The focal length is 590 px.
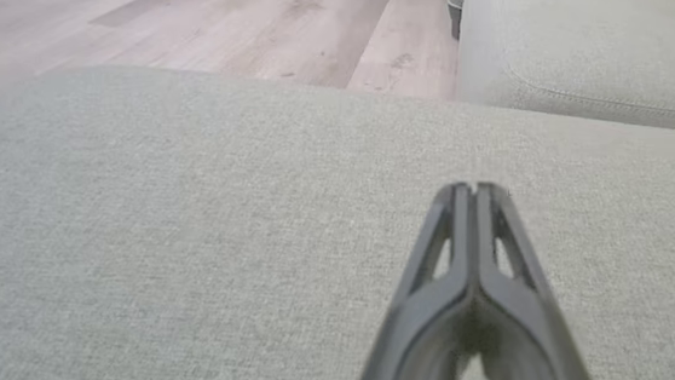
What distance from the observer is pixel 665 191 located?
33.3cm

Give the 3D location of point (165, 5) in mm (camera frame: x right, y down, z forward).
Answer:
(-510, -560, 1894)

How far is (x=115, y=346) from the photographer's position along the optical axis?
24.2 centimetres

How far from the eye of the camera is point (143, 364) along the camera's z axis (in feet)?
0.770

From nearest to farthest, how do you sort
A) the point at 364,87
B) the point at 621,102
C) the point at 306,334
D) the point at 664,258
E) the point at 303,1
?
the point at 306,334 < the point at 664,258 < the point at 621,102 < the point at 364,87 < the point at 303,1

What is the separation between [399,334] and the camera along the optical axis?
0.075 meters

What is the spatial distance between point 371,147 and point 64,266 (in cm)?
17.6

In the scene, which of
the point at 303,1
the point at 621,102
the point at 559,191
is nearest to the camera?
the point at 559,191

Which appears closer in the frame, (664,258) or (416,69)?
(664,258)

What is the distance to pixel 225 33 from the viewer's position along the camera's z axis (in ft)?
5.596

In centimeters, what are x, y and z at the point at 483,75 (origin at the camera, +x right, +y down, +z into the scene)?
(19.1, -15.2, 75.8)

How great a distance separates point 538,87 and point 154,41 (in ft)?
3.996

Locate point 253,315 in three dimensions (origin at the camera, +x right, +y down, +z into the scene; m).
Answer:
(-0.032, 0.050, 0.253)

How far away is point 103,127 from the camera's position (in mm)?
403

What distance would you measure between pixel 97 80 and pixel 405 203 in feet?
0.940

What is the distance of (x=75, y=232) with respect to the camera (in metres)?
0.301

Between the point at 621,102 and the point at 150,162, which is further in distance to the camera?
the point at 621,102

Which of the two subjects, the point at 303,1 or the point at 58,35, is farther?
the point at 303,1

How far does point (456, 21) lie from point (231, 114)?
5.222 ft

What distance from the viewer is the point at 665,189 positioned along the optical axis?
13.23 inches

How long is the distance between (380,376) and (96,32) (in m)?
1.736

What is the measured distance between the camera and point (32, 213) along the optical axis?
1.041 ft

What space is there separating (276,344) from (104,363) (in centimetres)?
5.9
